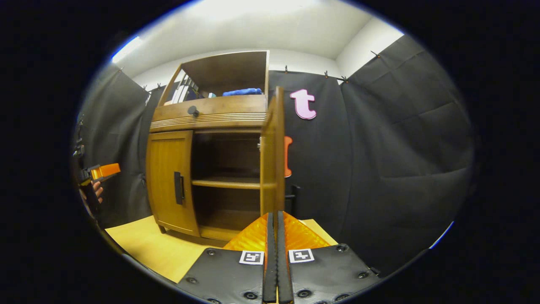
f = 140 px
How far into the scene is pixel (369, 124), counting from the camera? 79.2 cm
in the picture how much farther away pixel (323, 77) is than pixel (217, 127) 54.2 cm
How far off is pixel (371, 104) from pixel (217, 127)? 106.4 cm
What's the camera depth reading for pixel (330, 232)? 85.8 cm
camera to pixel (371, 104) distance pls 76.0 cm
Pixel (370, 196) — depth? 73.1 cm
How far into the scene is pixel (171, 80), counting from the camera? 52.4 cm
